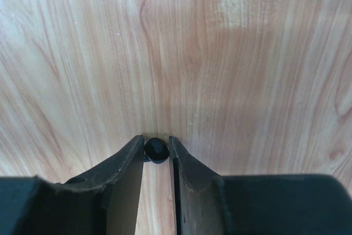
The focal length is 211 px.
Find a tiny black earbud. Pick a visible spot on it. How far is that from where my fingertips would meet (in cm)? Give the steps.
Where the fingertips would meet: pixel (156, 141), depth ≈ 14.9 cm
Tiny black earbud: pixel (156, 150), depth ≈ 14.8 cm
Ahead = object depth − fingertip depth = 14.8 − 14.9 = -0.1 cm
Right of the fingertips ≈ 0.0 cm
Down from the fingertips ≈ 0.6 cm
Total distance = √(ahead² + right² + down²) = √((-0.1)² + 0.0² + 0.6²) = 0.6 cm
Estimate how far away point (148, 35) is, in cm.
11.5
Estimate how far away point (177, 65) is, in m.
0.122
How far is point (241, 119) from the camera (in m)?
0.134
